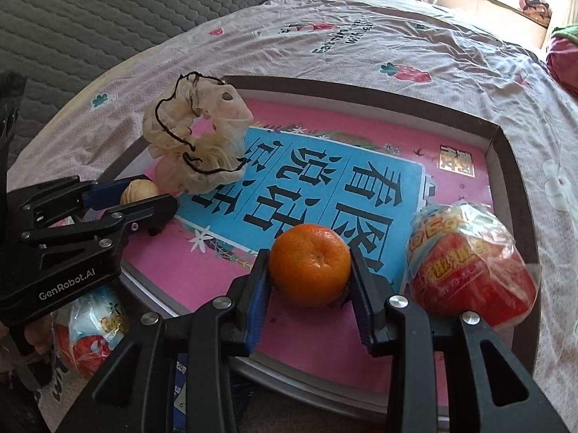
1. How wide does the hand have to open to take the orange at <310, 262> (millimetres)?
Maybe 34 millimetres.
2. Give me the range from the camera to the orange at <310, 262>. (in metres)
Somewhere near 0.095 metres.
